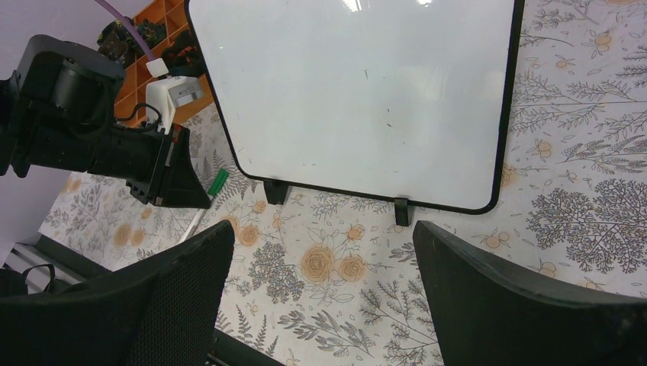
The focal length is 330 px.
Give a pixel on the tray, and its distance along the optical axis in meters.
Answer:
[136, 94], 0.586 meters

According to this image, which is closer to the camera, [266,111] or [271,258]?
[266,111]

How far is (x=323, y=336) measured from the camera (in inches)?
13.15

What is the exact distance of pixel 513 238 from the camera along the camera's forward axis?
296 millimetres

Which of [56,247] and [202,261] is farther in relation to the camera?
[56,247]

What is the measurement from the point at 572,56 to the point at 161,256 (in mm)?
415

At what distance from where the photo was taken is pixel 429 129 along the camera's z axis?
0.271 m

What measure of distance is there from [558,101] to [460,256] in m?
0.314

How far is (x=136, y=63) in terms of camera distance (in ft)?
2.071

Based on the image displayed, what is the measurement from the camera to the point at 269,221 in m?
0.416

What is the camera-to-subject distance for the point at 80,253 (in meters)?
0.557

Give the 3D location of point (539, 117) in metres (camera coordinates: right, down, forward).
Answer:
(0.213, -0.070, 0.326)

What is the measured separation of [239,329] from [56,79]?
303 mm

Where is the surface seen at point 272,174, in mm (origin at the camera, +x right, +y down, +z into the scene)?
(-64, -14, 394)

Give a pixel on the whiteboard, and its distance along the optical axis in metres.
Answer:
(358, 91), 0.283 metres

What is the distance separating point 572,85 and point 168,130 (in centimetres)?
43.0

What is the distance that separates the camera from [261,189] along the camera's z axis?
1.447 feet

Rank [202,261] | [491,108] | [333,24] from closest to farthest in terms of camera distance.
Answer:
[202,261], [491,108], [333,24]

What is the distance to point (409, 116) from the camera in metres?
0.273
